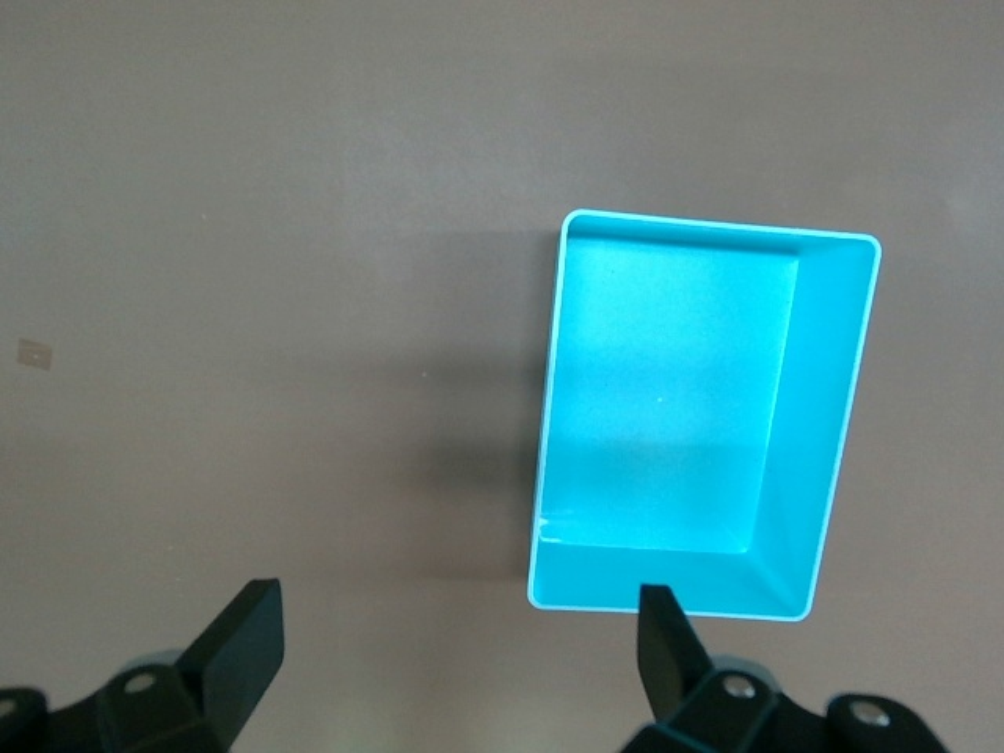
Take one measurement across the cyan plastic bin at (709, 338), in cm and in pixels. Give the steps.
Physical size ≈ 24.9 cm
Edges: (545, 405), (845, 435)
Apparent size = √((845 - 545)² + (435 - 405)²) = 301 px
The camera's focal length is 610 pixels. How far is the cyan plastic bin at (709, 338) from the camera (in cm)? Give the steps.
Distance = focal length × physical size / apparent size = 610 × 24.9 / 301 = 50.5 cm
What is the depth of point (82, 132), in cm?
51.4
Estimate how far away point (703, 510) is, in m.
0.591
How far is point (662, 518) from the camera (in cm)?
59.1
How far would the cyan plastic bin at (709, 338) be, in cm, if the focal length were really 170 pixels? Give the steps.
Distance = focal length × physical size / apparent size = 170 × 24.9 / 301 = 14.1 cm
